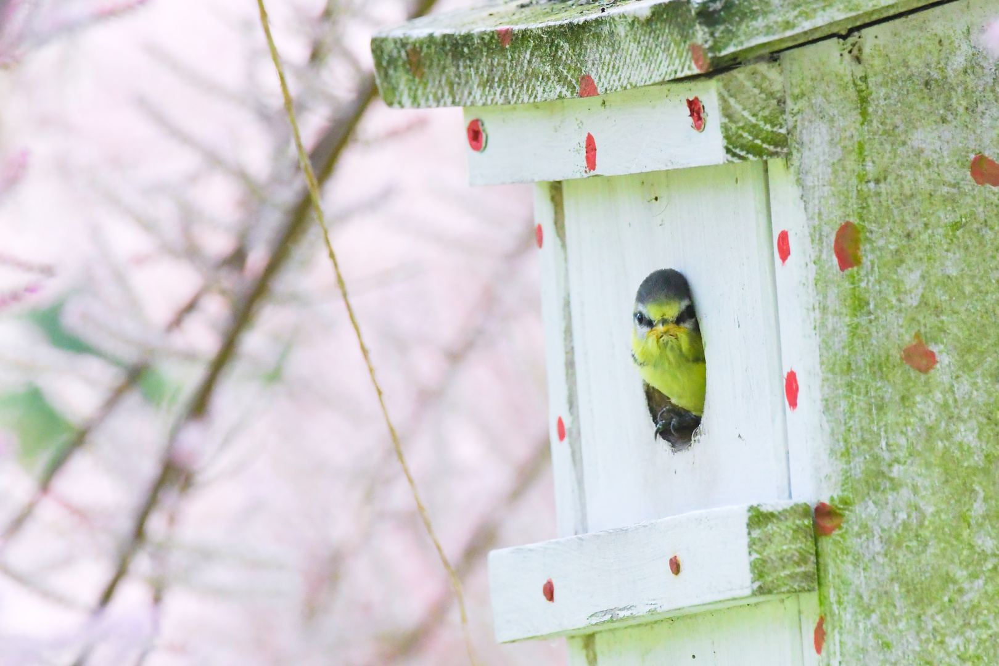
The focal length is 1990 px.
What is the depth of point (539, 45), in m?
0.604
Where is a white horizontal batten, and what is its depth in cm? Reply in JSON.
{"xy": [652, 571], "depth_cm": 59.5}
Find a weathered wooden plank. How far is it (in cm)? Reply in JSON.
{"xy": [731, 330], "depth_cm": 60.3}
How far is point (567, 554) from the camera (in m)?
0.633
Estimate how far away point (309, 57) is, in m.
0.843
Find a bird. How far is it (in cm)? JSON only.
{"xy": [670, 354], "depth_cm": 62.4}
